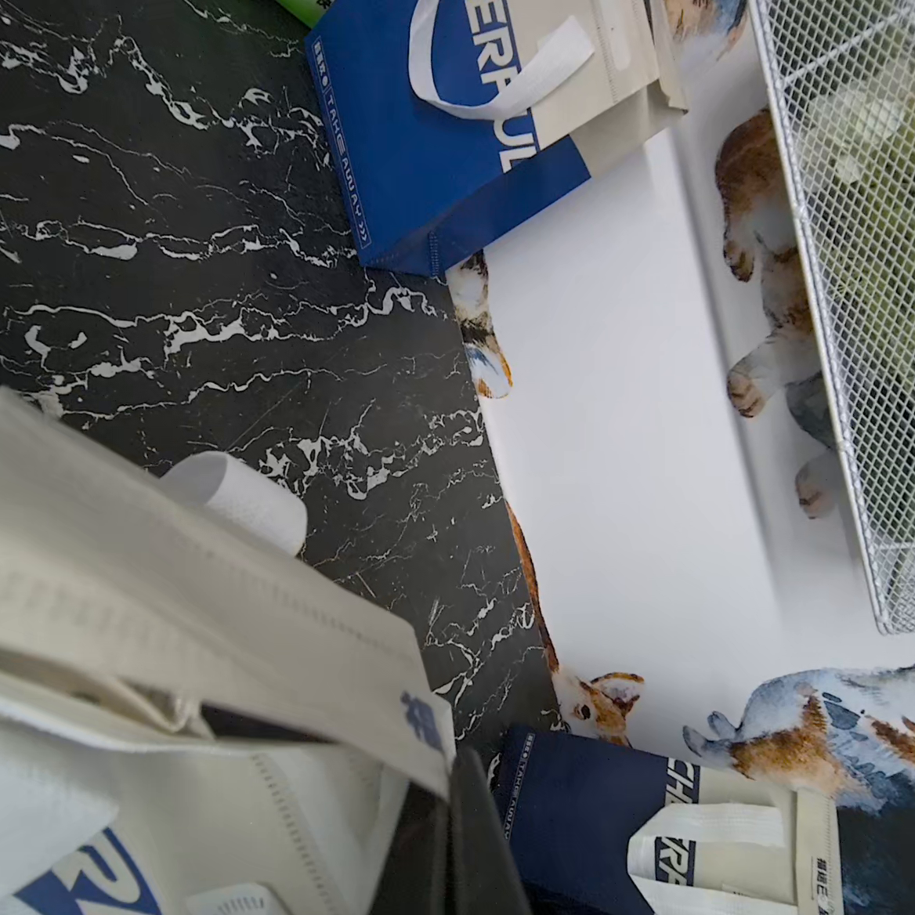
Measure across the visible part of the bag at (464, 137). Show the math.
Actual size ≈ 27.0 cm
Edge pixels: (327, 137), (648, 137)
Size in pixels = 648 − 327 = 321 px
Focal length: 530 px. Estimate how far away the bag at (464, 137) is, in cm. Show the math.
Distance = focal length × actual size / size in pixels = 530 × 27.0 / 321 = 44.6 cm
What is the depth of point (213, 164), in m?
0.39
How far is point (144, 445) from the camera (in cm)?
32.5
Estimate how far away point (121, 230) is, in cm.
33.3
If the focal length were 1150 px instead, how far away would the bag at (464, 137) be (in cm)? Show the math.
Distance = focal length × actual size / size in pixels = 1150 × 27.0 / 321 = 96.7 cm
